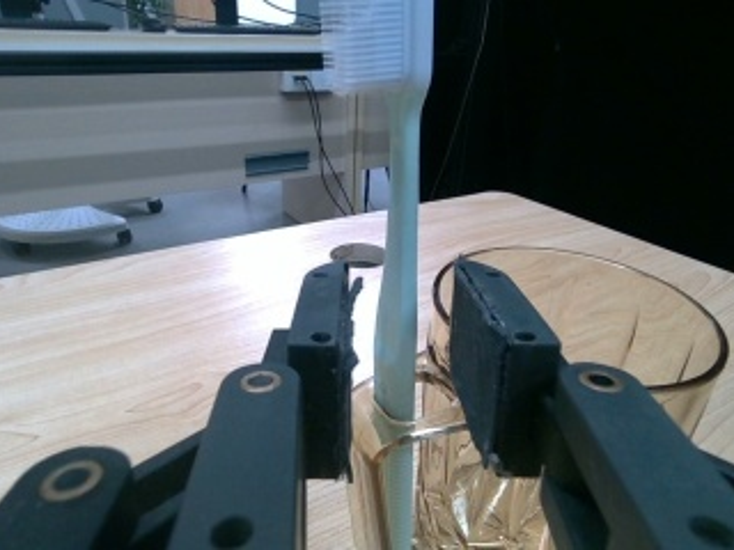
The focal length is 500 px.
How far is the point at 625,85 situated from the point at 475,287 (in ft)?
4.372

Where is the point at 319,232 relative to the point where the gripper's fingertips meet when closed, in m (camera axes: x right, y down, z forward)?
(-0.049, -0.046, 0.341)

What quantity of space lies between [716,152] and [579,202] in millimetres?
354

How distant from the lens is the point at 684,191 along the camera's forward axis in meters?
1.121

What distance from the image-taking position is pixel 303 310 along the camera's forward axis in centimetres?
8.6

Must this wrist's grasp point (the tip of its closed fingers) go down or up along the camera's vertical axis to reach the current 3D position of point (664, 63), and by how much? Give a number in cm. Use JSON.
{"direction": "up", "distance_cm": 47.7}

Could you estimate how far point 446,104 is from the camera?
4.654 ft

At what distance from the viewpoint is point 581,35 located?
1277 mm

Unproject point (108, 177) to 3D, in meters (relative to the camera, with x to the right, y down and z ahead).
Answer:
(-0.676, -0.255, 1.276)

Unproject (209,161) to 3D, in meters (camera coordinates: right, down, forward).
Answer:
(-0.449, -0.324, 1.404)

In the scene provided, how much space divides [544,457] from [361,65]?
79 mm

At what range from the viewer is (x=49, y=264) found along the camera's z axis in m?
1.586

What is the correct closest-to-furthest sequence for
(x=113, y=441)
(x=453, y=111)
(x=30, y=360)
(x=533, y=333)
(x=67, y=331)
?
(x=533, y=333) → (x=113, y=441) → (x=30, y=360) → (x=67, y=331) → (x=453, y=111)

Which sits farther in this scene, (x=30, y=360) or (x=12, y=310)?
(x=12, y=310)

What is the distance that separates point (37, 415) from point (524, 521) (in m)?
0.219

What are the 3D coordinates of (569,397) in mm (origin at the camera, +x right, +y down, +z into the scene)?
(28, 17, 70)

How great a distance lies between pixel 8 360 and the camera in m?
0.264

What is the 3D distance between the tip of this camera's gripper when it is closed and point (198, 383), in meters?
0.177

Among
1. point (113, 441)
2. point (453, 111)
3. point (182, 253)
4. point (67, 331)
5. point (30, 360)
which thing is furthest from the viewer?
point (453, 111)

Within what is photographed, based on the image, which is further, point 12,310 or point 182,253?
point 182,253

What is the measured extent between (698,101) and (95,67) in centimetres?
122.7

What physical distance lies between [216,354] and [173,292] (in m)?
0.087

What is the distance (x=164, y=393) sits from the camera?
24.9cm

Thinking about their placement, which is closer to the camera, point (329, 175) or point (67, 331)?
point (67, 331)

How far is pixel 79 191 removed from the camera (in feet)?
4.105

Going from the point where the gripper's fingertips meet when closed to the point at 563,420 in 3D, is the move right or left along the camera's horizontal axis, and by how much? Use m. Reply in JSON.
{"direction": "right", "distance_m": 0.022}

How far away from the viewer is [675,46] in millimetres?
1087
